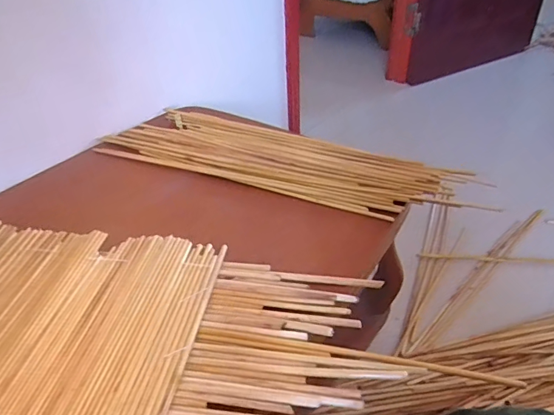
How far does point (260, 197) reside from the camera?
28.12 inches

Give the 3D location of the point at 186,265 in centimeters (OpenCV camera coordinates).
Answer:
(-11.3, 7.2, 54.4)

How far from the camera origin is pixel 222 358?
0.450 meters

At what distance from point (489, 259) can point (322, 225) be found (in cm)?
61.5

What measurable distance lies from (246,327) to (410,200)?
1.035 feet

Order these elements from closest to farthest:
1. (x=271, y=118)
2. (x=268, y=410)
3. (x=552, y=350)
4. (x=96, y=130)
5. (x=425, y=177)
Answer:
(x=268, y=410) < (x=425, y=177) < (x=552, y=350) < (x=96, y=130) < (x=271, y=118)

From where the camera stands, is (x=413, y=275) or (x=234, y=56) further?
(x=234, y=56)

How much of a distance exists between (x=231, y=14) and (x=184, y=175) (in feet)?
1.801

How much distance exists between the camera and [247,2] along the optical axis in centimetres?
110.2

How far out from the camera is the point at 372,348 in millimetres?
983

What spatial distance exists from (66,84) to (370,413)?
0.917 metres

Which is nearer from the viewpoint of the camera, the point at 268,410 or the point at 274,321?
the point at 268,410

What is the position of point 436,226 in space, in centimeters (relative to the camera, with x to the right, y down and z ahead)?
(41.1, 4.8, 111.9)

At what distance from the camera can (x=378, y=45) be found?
255.5 centimetres

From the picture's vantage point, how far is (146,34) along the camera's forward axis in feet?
3.441

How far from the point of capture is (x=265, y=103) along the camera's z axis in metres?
1.240

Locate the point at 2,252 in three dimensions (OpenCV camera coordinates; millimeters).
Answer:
(-364, 59, 579)

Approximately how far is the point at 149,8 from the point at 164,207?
55.4 cm

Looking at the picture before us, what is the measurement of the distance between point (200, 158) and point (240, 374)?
43.5 cm

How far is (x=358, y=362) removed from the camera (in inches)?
16.94

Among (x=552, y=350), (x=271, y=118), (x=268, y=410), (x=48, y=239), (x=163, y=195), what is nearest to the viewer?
(x=268, y=410)

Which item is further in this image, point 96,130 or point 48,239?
point 96,130

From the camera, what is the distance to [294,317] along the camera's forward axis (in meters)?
0.481
